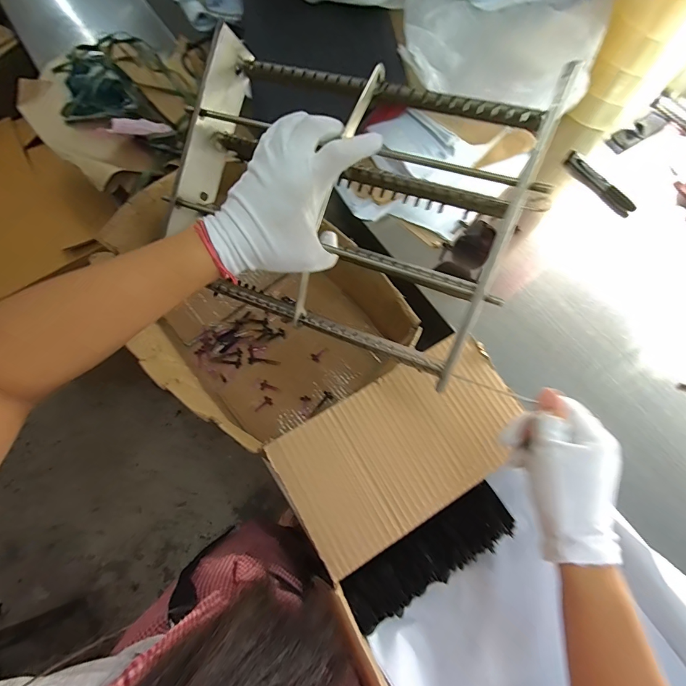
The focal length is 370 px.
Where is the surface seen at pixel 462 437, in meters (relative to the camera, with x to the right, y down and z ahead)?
(0.130, 0.102, 0.405)

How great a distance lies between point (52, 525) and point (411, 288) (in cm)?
134.4

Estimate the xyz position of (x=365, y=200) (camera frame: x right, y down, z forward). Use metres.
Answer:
(0.033, -0.207, 0.544)

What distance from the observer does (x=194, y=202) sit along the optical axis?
0.39 metres

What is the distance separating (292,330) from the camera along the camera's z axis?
619 millimetres

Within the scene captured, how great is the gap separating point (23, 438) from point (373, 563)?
49.51 inches

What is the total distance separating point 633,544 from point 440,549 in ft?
0.62

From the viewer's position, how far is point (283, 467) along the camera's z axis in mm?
387

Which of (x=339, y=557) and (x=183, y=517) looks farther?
(x=183, y=517)

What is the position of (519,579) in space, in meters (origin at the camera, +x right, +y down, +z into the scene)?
(0.187, 0.250, 0.396)

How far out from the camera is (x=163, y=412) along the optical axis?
4.143ft

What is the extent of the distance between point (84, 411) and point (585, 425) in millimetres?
1343

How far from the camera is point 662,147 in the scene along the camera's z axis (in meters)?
0.62

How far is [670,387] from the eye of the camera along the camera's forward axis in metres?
0.47

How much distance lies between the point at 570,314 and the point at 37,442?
57.36 inches

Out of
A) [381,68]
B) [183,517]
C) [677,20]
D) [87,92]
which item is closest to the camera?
[381,68]

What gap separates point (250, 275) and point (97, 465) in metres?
0.99

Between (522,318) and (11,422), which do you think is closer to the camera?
(11,422)

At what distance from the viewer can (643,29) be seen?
0.53 meters

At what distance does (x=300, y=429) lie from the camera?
39.8 cm

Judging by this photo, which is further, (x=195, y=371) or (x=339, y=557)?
(x=195, y=371)

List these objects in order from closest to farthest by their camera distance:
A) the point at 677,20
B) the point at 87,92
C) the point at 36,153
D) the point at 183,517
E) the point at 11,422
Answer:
the point at 11,422
the point at 677,20
the point at 87,92
the point at 36,153
the point at 183,517

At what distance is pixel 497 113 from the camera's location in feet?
1.05
